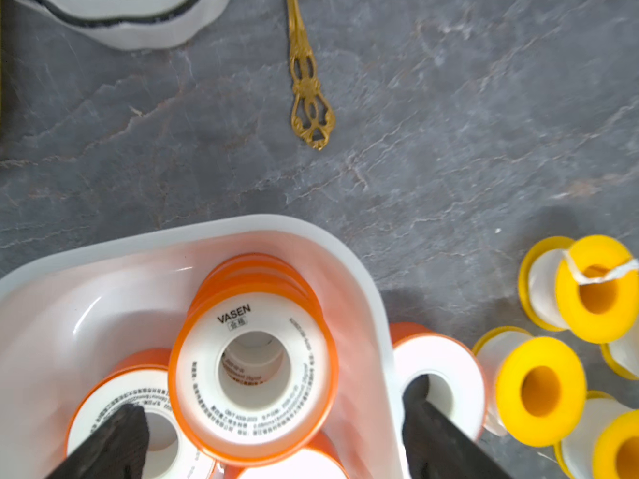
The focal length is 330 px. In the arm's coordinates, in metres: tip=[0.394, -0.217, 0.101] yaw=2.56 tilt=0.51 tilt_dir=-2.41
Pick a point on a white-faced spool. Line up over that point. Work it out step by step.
White-faced spool: at (178, 468)
Where the gripper would land: (251, 329)
Error right in the image ≈ -0.037 m
Error up in the image ≈ -0.053 m
Image right, in the arm's axes = (cos(yaw), sin(yaw)) = (cos(2.56), sin(2.56)) = (-0.836, 0.549)
Image up, in the arm's axes = (-sin(yaw), cos(yaw)) = (-0.549, -0.836)
Move = error right × image right + error up × image up = -0.037 × (-0.836, 0.549) + (-0.053) × (-0.549, -0.836) = (0.060, 0.024) m
Target = tip + move = (0.394, -0.217) + (0.060, 0.024) = (0.454, -0.193) m
Length of the move = √(0.060² + 0.024²) = 0.065 m
Lined up before the move (within 0.02 m)? 0.065 ≥ 0.02, so no
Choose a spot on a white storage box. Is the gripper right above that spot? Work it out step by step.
White storage box: at (91, 305)
Where the gripper would land: (251, 329)
Error right in the image ≈ -0.085 m
Error up in the image ≈ 0.016 m
Image right, in the arm's axes = (cos(yaw), sin(yaw)) = (cos(2.56), sin(2.56)) = (-0.836, 0.549)
Image up, in the arm's axes = (-sin(yaw), cos(yaw)) = (-0.549, -0.836)
Move = error right × image right + error up × image up = -0.085 × (-0.836, 0.549) + 0.016 × (-0.549, -0.836) = (0.062, -0.060) m
Target = tip + move = (0.394, -0.217) + (0.062, -0.060) = (0.456, -0.277) m
Length of the move = √(0.062² + (-0.060)²) = 0.086 m
Lined up (within 0.02 m)? 0.086 ≥ 0.02, so no
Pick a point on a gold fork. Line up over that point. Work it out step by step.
Gold fork: at (317, 111)
Where the gripper would land: (251, 329)
Error right in the image ≈ 0.037 m
Error up in the image ≈ 0.118 m
Image right, in the arm's axes = (cos(yaw), sin(yaw)) = (cos(2.56), sin(2.56)) = (-0.836, 0.549)
Image up, in the arm's axes = (-sin(yaw), cos(yaw)) = (-0.549, -0.836)
Move = error right × image right + error up × image up = 0.037 × (-0.836, 0.549) + 0.118 × (-0.549, -0.836) = (-0.096, -0.078) m
Target = tip + move = (0.394, -0.217) + (-0.096, -0.078) = (0.298, -0.295) m
Length of the move = √((-0.096)² + (-0.078)²) = 0.124 m
Lined up before the move (within 0.02 m)? 0.124 ≥ 0.02, so no
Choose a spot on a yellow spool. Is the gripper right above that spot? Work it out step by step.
Yellow spool: at (533, 369)
Where the gripper would land: (251, 329)
Error right in the image ≈ 0.163 m
Error up in the image ≈ -0.023 m
Image right, in the arm's axes = (cos(yaw), sin(yaw)) = (cos(2.56), sin(2.56)) = (-0.836, 0.549)
Image up, in the arm's axes = (-sin(yaw), cos(yaw)) = (-0.549, -0.836)
Move = error right × image right + error up × image up = 0.163 × (-0.836, 0.549) + (-0.023) × (-0.549, -0.836) = (-0.124, 0.109) m
Target = tip + move = (0.394, -0.217) + (-0.124, 0.109) = (0.270, -0.108) m
Length of the move = √((-0.124)² + 0.109²) = 0.165 m
Lined up (within 0.02 m)? 0.165 ≥ 0.02, so no
